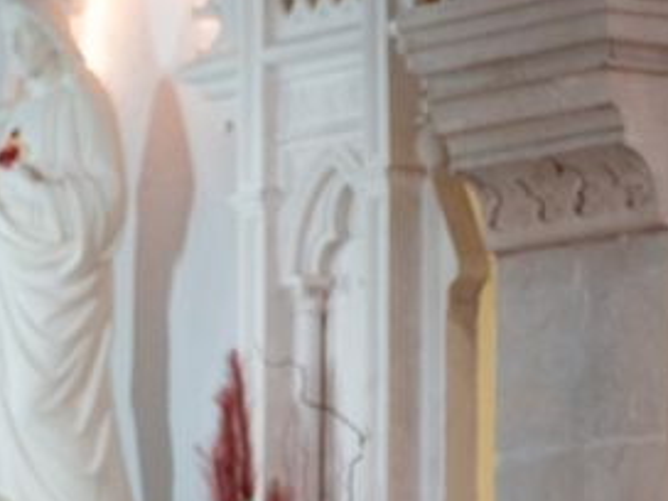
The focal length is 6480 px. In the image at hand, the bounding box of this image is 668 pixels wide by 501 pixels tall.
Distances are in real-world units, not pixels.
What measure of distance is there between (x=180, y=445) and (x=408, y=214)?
7.30 feet

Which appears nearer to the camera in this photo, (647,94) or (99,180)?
(647,94)

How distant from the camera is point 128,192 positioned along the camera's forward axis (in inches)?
789

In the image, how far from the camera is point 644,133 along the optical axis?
46.7 feet

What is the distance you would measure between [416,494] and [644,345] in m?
3.50

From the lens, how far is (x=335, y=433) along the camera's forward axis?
18.3m

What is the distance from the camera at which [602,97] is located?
1413 centimetres

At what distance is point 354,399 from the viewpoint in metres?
18.1

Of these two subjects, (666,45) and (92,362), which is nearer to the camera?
(666,45)

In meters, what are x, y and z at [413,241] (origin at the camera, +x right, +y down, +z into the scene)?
(0.22, -0.02, 17.76)

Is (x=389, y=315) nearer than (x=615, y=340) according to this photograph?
No

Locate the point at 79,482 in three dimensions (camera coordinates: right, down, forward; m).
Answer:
(-0.75, 0.69, 19.13)

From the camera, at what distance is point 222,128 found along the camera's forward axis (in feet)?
64.2

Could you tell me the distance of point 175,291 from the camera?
783 inches

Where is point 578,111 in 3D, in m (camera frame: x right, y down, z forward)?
(0.54, -0.31, 14.27)

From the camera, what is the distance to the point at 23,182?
19.2m

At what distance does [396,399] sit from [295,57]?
1293 millimetres

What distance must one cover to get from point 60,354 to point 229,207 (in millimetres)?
694

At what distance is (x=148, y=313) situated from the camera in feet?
65.5

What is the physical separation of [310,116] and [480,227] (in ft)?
6.30

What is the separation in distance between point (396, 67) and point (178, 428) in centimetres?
235
